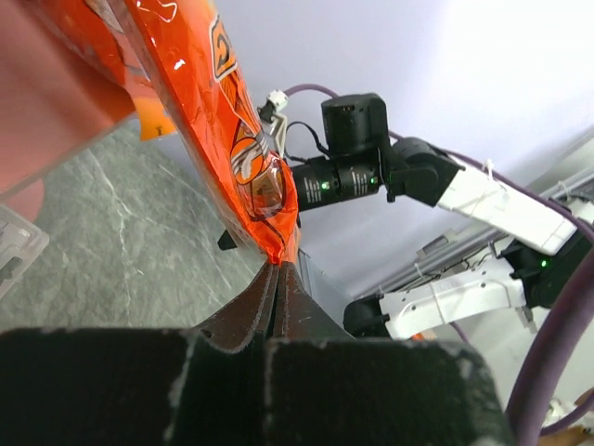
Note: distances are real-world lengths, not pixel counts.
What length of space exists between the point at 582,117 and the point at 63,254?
92.1 cm

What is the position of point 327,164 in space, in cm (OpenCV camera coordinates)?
(3.7, -7.1, 42.7)

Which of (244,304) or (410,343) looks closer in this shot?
(410,343)

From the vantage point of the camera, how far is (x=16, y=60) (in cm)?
16.2

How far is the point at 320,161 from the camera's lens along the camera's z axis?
432 mm

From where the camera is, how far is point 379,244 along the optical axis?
873 millimetres

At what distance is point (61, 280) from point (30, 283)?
0.027 metres

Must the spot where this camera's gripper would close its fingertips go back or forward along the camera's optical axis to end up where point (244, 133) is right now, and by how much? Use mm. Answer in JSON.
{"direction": "back", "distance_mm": 18}

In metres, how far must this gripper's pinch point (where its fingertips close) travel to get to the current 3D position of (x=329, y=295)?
0.698

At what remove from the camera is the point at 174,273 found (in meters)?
0.466

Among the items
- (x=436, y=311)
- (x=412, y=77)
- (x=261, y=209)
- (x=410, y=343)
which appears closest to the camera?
(x=410, y=343)

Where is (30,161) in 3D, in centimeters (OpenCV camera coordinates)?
(-10.4, -2.5, 14.0)

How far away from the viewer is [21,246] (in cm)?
29.0

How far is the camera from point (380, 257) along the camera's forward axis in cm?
90.0

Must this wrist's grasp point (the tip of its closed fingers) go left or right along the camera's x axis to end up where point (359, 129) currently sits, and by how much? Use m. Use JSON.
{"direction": "right", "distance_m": 0.076}

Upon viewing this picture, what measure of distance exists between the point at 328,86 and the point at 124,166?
0.353 m

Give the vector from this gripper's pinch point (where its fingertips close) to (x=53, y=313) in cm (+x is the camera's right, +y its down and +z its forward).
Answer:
(-20.5, 5.9, 16.3)

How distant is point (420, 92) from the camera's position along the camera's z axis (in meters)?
0.648

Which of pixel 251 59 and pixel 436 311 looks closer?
pixel 436 311

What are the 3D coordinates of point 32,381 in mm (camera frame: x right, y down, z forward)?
(-23, 13, 31)

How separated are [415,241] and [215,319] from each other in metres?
0.858

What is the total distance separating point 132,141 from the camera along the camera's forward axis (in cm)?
55.7

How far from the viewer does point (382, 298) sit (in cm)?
57.2

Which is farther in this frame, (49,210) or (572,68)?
(572,68)

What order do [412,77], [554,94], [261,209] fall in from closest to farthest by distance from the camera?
[261,209], [412,77], [554,94]

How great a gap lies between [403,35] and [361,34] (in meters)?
0.070

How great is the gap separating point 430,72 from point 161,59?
62.9 centimetres
